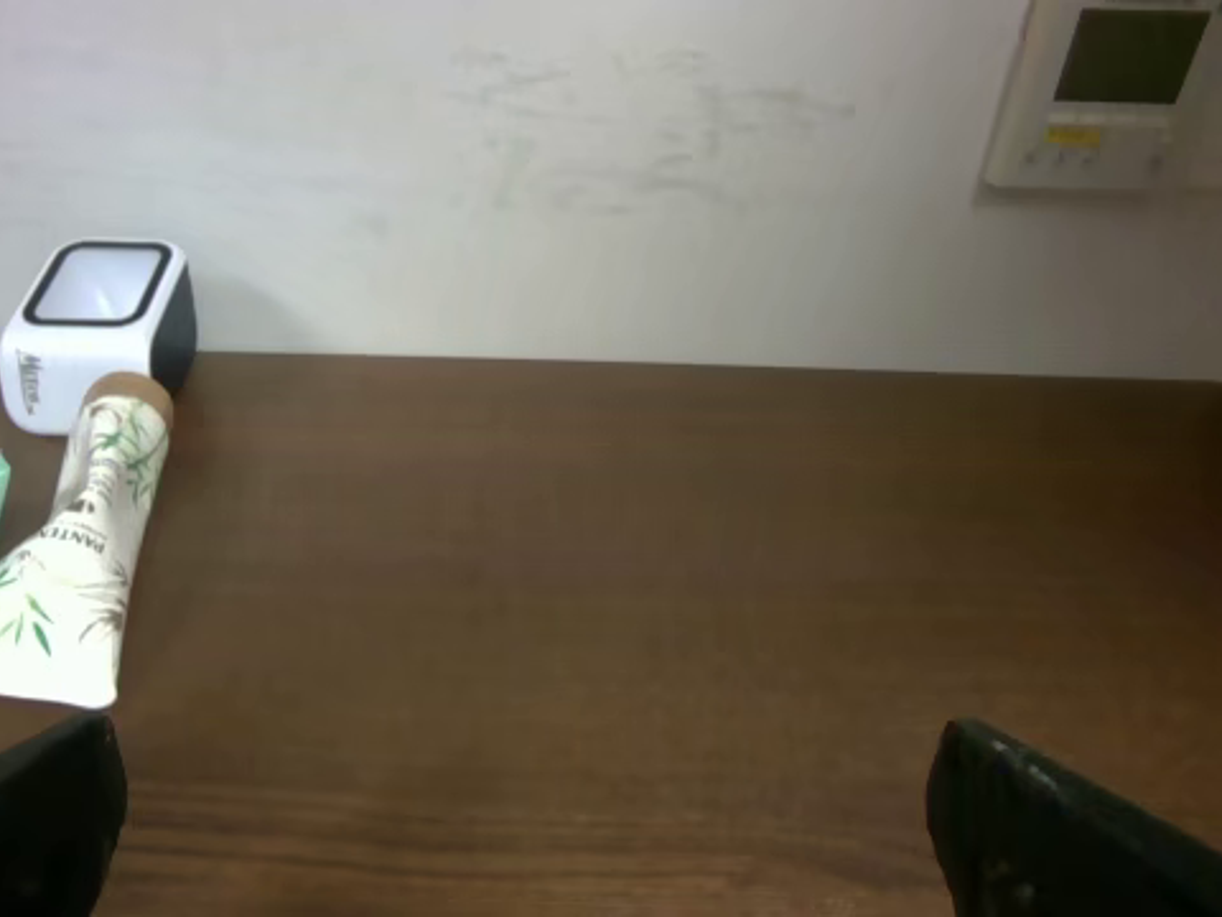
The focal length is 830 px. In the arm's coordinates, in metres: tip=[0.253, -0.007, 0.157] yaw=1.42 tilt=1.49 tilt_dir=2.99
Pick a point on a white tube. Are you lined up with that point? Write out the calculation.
White tube: at (24, 640)
Spot straight below the gripper: below the image
Error right in the image: about -0.187 m
Error up in the image: about 0.170 m
Image right, in the arm's axes = (cos(yaw), sin(yaw)) = (cos(1.42), sin(1.42)) = (0.150, 0.989)
Image up, in the arm's axes = (-sin(yaw), cos(yaw)) = (-0.989, 0.150)
Move = error right * image right + error up * image up = -0.187 * (0.150, 0.989) + 0.170 * (-0.989, 0.150) = (-0.196, -0.159) m
Target = tip + move = (0.253, -0.007) + (-0.196, -0.159) = (0.057, -0.166) m
Distance to move = sqrt((-0.196)^2 + (-0.159)^2) = 0.252 m
Lined up (within 0.02 m)? 0.252 >= 0.02, so no
